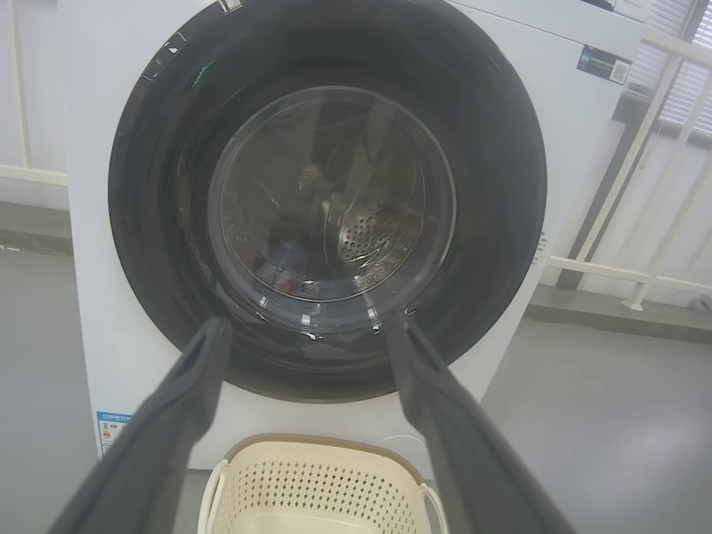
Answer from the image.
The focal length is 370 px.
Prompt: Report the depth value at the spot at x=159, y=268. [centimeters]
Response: Approximately 37.9 centimeters.

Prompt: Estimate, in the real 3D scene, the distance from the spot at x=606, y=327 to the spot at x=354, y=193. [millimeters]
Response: 1496 millimeters

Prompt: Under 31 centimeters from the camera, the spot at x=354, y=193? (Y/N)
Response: N

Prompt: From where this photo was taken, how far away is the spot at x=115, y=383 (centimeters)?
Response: Roughly 45.4 centimeters.

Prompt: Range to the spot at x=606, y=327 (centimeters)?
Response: It's 150.6 centimeters away.

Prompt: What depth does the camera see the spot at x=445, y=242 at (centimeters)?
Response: Somewhere near 46.7 centimeters.

